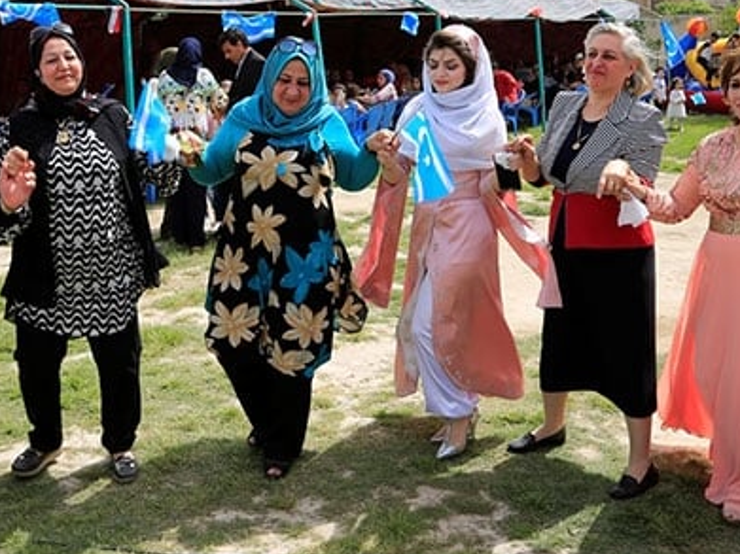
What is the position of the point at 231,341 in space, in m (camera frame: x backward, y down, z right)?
(-3.61, 0.24, -0.52)

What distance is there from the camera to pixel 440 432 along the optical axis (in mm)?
4102

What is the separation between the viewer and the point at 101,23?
13170mm

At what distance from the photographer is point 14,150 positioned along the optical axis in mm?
2982

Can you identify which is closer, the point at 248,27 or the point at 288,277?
the point at 288,277

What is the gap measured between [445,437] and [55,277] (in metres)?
1.68

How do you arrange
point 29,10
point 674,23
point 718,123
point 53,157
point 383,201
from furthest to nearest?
1. point 674,23
2. point 718,123
3. point 29,10
4. point 383,201
5. point 53,157

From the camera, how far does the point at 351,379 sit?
4859mm

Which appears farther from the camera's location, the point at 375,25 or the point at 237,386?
the point at 375,25

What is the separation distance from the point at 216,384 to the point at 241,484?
1.13 m

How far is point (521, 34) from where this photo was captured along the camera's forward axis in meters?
21.5

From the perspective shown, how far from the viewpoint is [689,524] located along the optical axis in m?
3.35

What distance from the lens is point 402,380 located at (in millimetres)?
4073

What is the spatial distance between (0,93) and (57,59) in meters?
10.9

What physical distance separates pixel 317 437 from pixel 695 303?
162 cm

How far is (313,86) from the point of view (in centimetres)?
347

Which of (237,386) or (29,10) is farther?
(29,10)

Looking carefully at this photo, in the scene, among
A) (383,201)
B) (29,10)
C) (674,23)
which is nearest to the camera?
(383,201)

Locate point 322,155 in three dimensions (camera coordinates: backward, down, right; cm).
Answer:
(-356, -45, -18)

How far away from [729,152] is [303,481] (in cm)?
194

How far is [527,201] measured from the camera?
983 centimetres

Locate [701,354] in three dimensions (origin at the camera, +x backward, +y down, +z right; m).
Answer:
(-3.47, 0.27, 1.16)

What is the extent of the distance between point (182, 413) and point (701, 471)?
7.19ft
